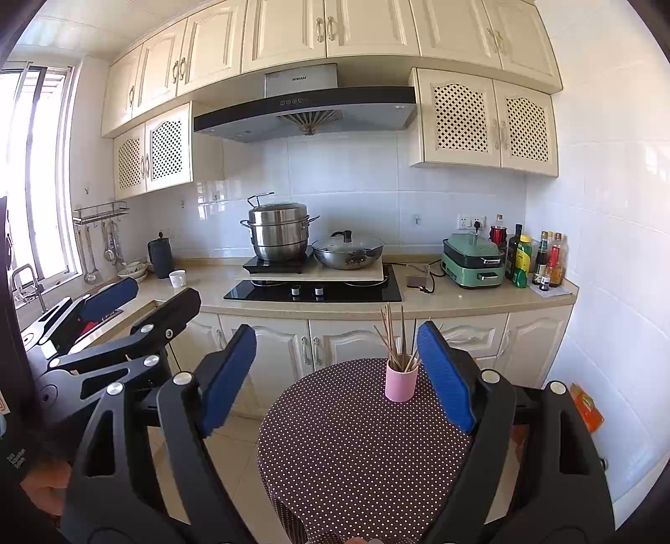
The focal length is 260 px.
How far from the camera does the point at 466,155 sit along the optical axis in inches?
37.03

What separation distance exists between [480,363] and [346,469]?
2.633ft

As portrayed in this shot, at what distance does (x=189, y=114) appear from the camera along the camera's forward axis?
1.008 meters

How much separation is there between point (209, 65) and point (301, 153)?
0.707 m

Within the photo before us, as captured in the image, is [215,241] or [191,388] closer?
[191,388]

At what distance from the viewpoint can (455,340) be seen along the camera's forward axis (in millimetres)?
908

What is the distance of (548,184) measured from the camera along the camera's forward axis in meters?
0.978

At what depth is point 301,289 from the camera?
111.2 cm

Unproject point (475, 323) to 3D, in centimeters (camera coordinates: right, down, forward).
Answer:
(53.8, 25.6, 87.7)

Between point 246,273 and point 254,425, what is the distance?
2.930ft

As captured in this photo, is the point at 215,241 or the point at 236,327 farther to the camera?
the point at 215,241

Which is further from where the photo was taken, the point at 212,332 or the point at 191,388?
the point at 212,332

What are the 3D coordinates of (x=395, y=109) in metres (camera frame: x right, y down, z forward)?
(0.221, -0.563, 0.849)

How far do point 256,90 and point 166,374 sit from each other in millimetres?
1331

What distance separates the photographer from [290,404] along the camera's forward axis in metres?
0.594

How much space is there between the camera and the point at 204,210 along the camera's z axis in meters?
1.493

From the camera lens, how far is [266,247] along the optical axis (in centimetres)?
110.3

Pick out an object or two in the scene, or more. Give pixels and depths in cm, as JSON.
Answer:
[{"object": "small round table", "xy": [352, 440], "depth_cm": 47.8}, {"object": "pink cup", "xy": [401, 382], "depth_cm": 56.3}]
